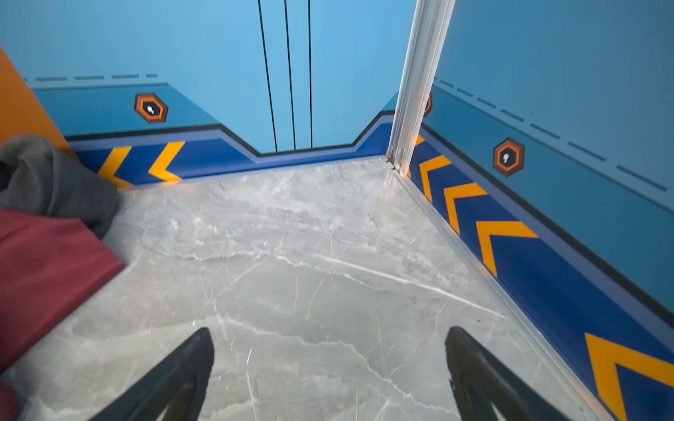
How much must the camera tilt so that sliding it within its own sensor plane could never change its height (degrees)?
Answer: 48
